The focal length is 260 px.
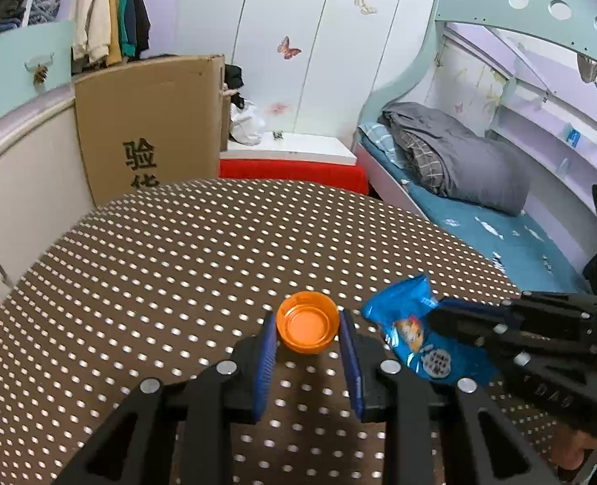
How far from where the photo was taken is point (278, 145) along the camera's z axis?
1.21 metres

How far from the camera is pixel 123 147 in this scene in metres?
0.59

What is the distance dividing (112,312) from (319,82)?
1448mm

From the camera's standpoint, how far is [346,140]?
1.50m

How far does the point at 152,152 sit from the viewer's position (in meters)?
0.63

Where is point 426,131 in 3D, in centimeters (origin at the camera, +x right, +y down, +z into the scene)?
(61.7, -55.2, 106.0)

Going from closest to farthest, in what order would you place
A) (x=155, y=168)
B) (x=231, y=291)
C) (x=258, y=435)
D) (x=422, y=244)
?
(x=258, y=435) → (x=231, y=291) → (x=422, y=244) → (x=155, y=168)

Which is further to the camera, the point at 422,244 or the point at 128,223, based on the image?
the point at 422,244

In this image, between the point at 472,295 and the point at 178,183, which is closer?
the point at 472,295

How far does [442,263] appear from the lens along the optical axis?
0.23 metres

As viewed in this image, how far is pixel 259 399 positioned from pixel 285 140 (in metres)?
1.33

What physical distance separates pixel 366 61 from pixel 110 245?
4.969 ft

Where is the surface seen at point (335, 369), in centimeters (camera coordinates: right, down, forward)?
(2.1, 7.4, 13.6)

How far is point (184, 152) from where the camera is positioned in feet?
2.21

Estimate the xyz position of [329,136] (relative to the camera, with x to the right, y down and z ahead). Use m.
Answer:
(0.185, -0.645, 1.462)

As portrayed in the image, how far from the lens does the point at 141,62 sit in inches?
18.45

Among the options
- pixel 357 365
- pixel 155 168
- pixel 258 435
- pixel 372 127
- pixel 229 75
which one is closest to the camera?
pixel 357 365

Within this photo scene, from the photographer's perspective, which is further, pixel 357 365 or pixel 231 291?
pixel 231 291

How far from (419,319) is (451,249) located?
14.3 centimetres

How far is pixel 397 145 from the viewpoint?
47.79 inches

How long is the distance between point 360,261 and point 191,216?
154 mm

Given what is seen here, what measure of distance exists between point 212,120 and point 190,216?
551mm

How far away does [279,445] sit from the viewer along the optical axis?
9.8 centimetres
